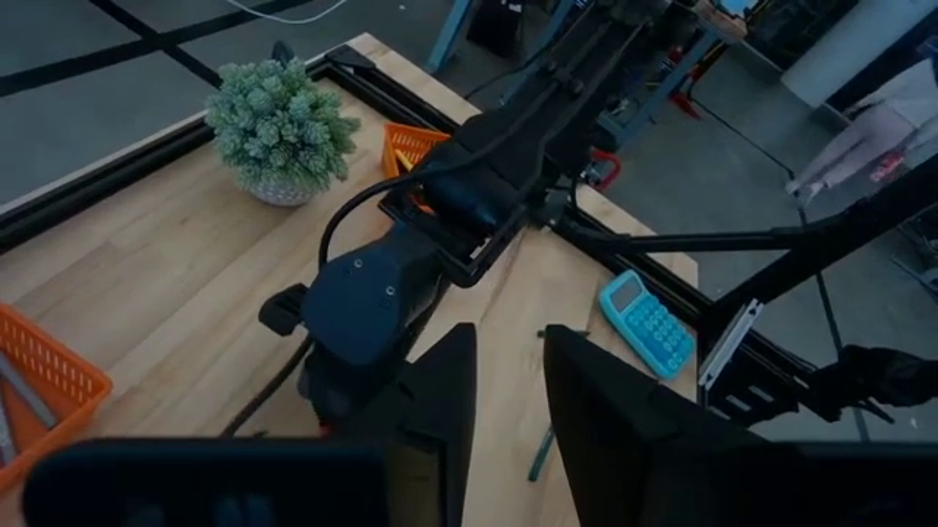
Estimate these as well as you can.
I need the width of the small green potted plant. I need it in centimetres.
The breadth of the small green potted plant is about 12.6 cm.
